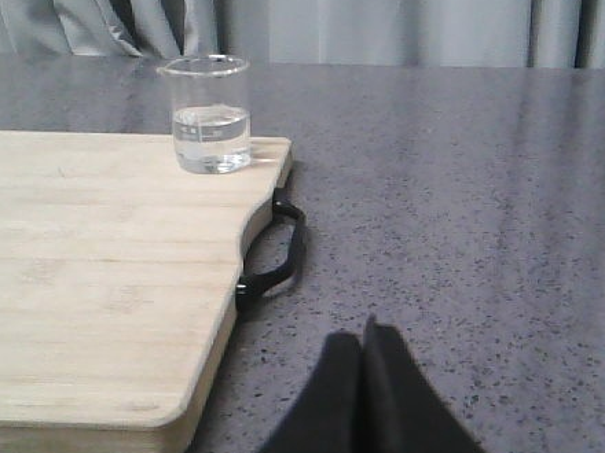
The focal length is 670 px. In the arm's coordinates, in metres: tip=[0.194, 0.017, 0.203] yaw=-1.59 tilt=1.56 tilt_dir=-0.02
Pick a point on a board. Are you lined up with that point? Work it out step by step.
Board: at (62, 279)
Where the gripper would land if lowered vertically: below the image
Offset right in the image ~ -0.126 m
Offset up in the image ~ 0.153 m
Image right, in the arm's axes = (cos(yaw), sin(yaw)) = (cos(-1.59), sin(-1.59)) = (-0.019, -1.000)
Image up, in the arm's axes = (-sin(yaw), cos(yaw)) = (1.000, -0.019)
Move = offset right * image right + offset up * image up = -0.126 * (-0.019, -1.000) + 0.153 * (1.000, -0.019) = (0.155, 0.123) m
Target = tip + move = (0.194, 0.017) + (0.155, 0.123) = (0.349, 0.140) m
Length of the move = sqrt(0.155**2 + 0.123**2) = 0.198 m
Lined up (within 0.02 m)? 0.198 >= 0.02, so no
